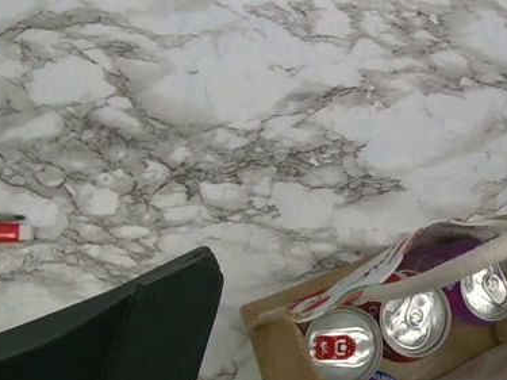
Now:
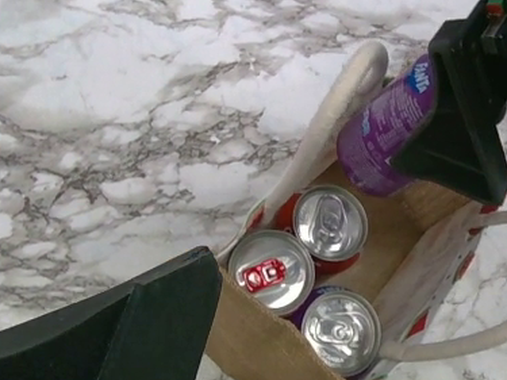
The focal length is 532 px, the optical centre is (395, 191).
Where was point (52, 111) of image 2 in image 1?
[176, 103]
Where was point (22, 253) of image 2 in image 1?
[119, 232]
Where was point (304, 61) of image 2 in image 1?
[422, 99]
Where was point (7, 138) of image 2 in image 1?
[133, 121]
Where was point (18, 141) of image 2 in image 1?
[141, 126]
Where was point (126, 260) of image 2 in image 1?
hidden
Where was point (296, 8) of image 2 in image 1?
[429, 42]
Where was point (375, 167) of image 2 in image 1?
moved
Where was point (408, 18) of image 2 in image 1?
out of view
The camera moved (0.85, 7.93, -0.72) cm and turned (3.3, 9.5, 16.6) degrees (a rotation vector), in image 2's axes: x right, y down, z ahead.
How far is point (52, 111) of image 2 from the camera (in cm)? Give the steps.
In image 1: (176, 103)
Lens distortion: too large to triangulate
Estimated depth ≈ 41.2 cm
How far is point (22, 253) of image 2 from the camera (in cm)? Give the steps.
In image 1: (119, 232)
Lens distortion: too large to triangulate
Estimated depth ≈ 37.2 cm
